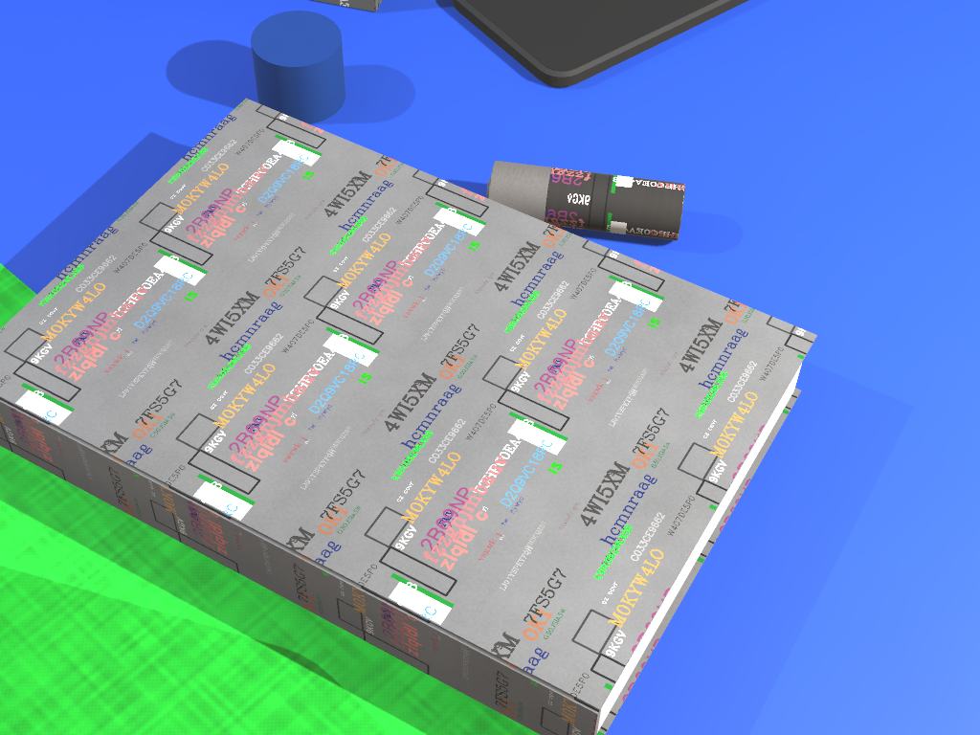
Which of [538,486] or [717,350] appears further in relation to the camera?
[717,350]

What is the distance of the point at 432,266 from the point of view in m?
0.496

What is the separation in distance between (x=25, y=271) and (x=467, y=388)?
0.178 m

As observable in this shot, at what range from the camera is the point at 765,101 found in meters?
0.601

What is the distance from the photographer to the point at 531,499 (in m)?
0.437

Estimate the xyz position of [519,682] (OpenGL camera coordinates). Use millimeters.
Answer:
(8, -86, -405)

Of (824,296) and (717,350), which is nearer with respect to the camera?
(717,350)

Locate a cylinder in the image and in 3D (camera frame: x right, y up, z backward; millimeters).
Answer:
(300, 65), at (-72, 114, -565)

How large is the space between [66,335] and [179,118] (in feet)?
0.473

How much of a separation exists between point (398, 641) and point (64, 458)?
122 mm

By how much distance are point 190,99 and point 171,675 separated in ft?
0.843

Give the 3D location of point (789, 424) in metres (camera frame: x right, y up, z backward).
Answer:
(0.099, -0.019, -0.495)

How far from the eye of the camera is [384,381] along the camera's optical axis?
0.464 m

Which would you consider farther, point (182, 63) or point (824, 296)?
point (182, 63)

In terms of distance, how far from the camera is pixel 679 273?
1.768 feet

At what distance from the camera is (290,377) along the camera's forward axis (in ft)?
1.523

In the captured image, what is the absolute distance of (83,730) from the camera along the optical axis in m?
0.418

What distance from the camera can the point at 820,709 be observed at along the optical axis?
0.429m
